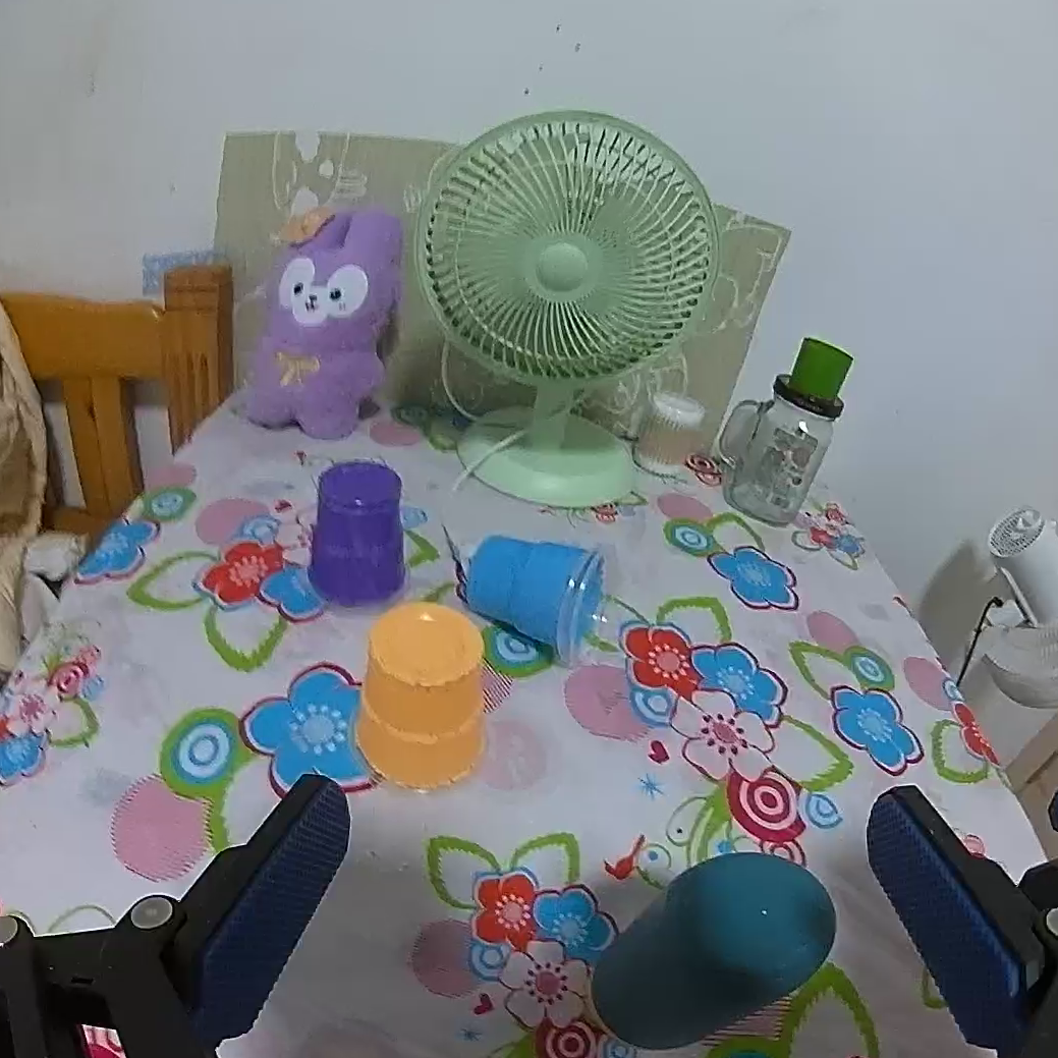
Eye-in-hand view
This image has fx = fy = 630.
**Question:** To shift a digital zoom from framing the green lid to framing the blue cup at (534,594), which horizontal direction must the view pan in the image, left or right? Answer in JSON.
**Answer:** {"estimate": "left"}

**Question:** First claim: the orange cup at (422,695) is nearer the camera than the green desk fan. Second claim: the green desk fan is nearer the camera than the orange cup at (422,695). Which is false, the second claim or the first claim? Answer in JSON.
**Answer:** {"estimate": "the second claim"}

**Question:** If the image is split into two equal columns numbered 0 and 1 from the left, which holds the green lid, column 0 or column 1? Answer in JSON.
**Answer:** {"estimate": "column 1"}

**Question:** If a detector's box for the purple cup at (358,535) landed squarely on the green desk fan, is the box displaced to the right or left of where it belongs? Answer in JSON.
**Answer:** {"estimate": "right"}

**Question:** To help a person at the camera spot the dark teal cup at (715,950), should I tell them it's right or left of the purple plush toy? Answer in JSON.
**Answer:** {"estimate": "right"}

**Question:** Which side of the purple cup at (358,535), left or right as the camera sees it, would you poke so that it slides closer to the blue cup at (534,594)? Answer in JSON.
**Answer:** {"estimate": "left"}

